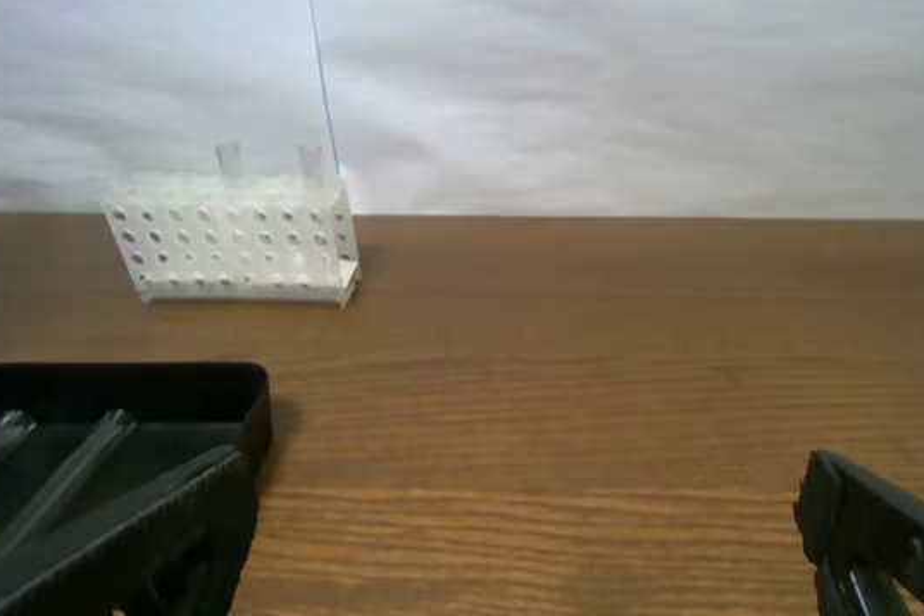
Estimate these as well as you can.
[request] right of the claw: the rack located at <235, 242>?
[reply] no
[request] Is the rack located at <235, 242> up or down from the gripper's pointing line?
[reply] down
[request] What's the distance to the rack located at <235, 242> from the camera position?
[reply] 45.6 cm
